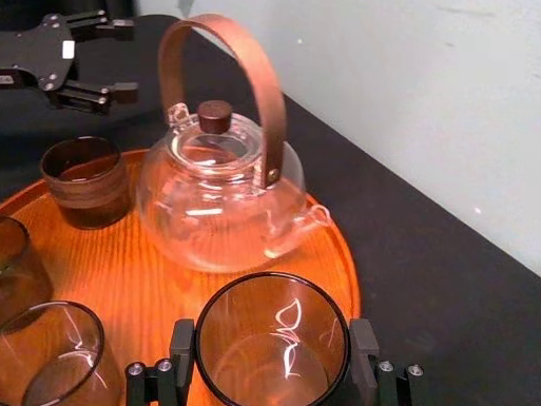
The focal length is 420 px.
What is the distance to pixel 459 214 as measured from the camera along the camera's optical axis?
1.348 feet

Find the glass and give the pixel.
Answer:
(270,354)

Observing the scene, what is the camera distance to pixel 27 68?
1.112ft

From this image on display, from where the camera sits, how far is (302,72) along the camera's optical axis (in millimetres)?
542

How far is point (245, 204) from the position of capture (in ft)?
0.989

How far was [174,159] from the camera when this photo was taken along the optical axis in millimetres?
310

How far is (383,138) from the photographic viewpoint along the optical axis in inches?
18.14

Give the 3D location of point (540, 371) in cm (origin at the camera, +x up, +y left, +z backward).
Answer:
(-11.7, -18.7, -28.9)

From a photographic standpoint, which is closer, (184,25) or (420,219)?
(184,25)

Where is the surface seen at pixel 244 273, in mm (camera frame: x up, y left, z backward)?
(-58, 22, -341)

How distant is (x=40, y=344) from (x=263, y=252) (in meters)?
0.163

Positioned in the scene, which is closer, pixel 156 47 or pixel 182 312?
pixel 182 312

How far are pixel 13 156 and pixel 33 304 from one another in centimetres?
23.2

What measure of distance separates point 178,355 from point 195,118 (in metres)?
0.215

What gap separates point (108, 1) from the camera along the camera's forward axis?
0.911m

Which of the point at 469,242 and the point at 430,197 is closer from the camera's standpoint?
the point at 469,242

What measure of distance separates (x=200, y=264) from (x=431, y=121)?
0.255 m

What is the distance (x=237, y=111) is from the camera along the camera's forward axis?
54.4 cm
